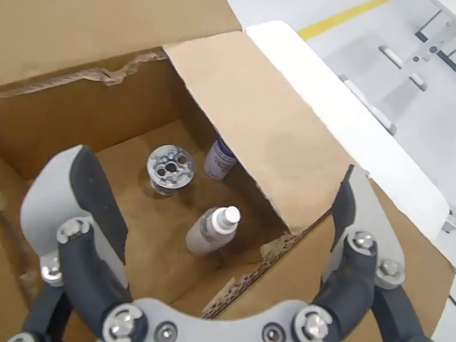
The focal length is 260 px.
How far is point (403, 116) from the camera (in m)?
1.636
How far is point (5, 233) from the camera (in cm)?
16.8
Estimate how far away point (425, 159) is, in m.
1.501
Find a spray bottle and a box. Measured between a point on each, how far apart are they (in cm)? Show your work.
Spray bottle: at (213, 228), depth ≈ 24.4 cm
Box: at (56, 29), depth ≈ 22.9 cm
Gap in the image plane ≈ 23.5 cm
Depth gap = 24.4 − 22.9 = 1.5 cm
Total distance = √(gap in the image plane² + depth gap²) = √(23.5² + 1.5²) = 23.5 cm
